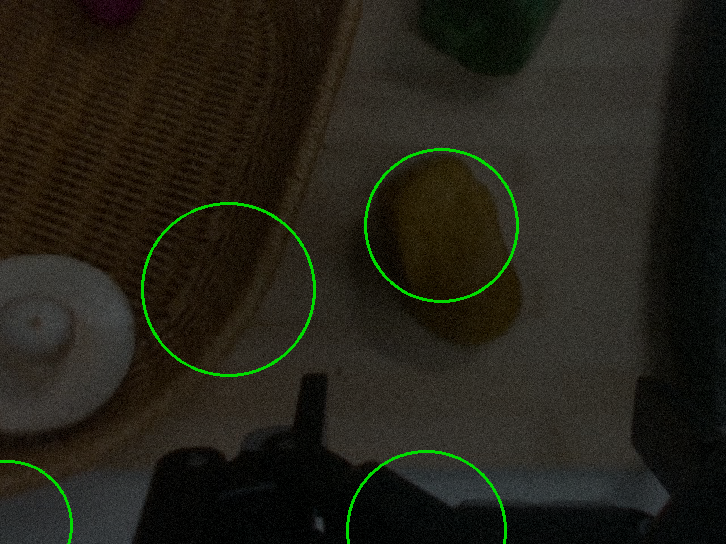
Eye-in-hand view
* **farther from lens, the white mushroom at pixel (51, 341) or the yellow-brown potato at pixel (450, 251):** the yellow-brown potato
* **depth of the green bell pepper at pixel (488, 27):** 0.353 metres
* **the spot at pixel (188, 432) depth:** 0.320 metres
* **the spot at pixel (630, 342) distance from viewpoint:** 0.342 metres
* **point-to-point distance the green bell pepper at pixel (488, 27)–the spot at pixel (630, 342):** 0.175 metres
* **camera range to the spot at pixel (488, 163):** 0.369 metres
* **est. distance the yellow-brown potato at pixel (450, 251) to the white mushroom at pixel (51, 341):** 0.165 metres
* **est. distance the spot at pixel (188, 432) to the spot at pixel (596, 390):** 0.195 metres
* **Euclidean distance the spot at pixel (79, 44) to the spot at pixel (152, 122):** 0.063 metres
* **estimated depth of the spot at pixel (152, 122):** 0.363 metres
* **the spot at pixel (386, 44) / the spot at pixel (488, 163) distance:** 0.091 metres
